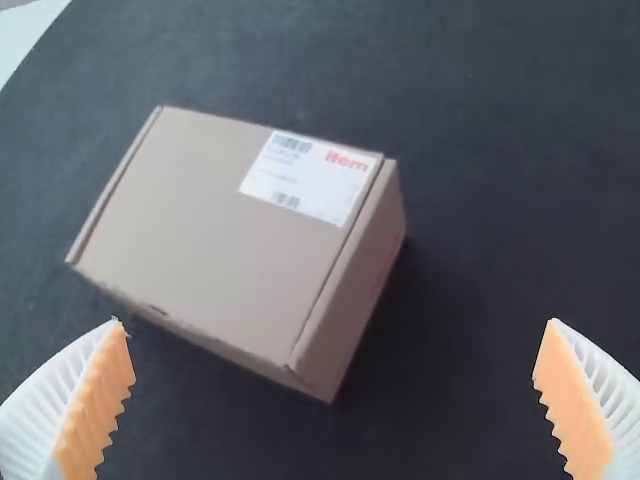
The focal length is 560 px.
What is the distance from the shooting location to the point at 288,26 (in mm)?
505

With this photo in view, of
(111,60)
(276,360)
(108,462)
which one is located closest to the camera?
(276,360)

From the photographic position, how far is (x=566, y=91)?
0.407 m

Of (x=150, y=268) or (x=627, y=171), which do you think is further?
(x=627, y=171)

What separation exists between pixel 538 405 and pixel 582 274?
95mm

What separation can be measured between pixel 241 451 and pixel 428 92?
311mm

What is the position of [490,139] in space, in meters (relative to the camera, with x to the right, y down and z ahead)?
(0.124, -0.086, 0.399)

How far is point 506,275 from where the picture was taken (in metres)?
0.350

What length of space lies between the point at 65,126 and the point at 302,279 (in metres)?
0.384

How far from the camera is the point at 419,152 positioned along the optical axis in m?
0.407

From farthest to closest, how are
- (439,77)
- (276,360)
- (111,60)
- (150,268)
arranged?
(111,60)
(439,77)
(150,268)
(276,360)

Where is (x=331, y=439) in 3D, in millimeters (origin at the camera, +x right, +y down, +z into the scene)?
(2, 117, 326)

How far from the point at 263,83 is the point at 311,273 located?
254 millimetres

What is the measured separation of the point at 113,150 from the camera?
0.478m

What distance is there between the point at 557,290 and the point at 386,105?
203 mm

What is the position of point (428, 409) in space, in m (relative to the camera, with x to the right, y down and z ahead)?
(0.062, 0.097, 0.323)

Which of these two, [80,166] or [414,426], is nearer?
[414,426]

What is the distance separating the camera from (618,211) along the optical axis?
351mm

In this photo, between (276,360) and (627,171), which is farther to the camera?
(627,171)

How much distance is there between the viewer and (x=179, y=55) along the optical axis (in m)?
0.521

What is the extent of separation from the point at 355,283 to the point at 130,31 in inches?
18.06

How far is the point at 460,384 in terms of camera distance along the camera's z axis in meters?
0.325

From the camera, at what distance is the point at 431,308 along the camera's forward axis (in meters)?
0.352
